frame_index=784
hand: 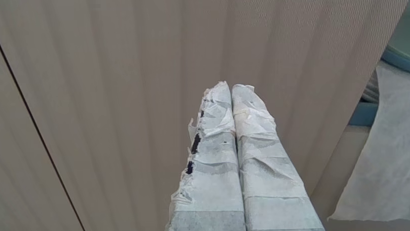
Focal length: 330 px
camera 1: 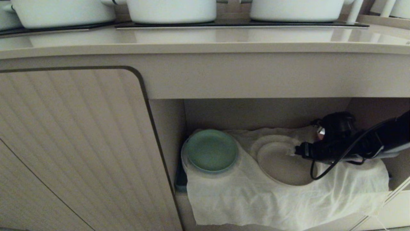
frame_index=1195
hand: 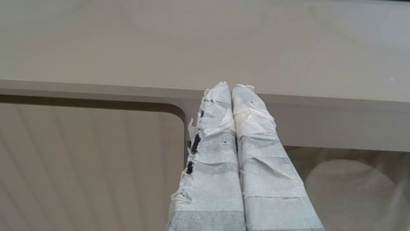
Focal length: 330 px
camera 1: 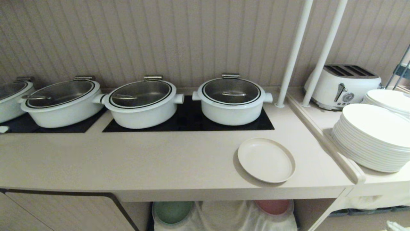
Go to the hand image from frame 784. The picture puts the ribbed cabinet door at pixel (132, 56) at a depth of 356 millimetres.
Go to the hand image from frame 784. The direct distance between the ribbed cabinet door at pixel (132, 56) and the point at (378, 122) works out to 335 millimetres.
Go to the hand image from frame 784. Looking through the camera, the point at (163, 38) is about 339 millimetres away.
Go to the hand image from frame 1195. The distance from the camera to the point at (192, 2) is 547 millimetres.
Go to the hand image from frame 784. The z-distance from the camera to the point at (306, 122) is 420 millimetres.
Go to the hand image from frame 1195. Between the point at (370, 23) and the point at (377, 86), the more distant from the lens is the point at (370, 23).
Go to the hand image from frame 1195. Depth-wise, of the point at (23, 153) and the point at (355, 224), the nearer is the point at (23, 153).
